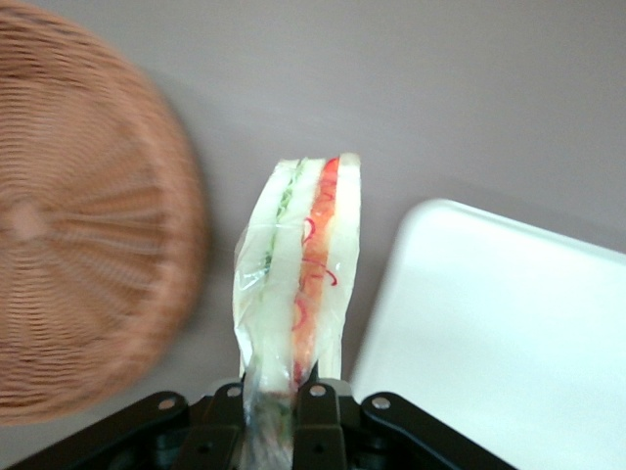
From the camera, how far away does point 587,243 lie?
1.058 ft

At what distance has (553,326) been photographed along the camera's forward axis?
1.078 feet

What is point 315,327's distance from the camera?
0.134 metres

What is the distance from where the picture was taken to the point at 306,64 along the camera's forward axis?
301mm

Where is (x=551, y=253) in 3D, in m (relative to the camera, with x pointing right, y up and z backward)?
(0.201, -0.011, -0.321)

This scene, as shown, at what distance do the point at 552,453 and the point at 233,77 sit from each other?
1.411 ft

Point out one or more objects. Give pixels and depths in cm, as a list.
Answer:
- basket (89, 225): 30.1 cm
- sandwich (298, 264): 14.7 cm
- tray (499, 334): 32.9 cm

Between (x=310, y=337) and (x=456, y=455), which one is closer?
(x=456, y=455)

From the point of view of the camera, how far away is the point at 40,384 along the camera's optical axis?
0.292 meters

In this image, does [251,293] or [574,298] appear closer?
[251,293]

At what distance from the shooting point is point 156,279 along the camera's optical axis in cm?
30.1

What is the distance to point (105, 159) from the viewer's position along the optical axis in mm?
295

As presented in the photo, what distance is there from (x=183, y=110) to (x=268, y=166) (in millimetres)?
81

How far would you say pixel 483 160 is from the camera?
0.313 m

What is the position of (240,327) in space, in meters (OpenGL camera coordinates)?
(-0.027, -0.031, -0.134)

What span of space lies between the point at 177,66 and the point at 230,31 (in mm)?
50

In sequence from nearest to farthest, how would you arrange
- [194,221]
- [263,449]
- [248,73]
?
1. [263,449]
2. [194,221]
3. [248,73]

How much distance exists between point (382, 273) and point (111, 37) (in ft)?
0.946
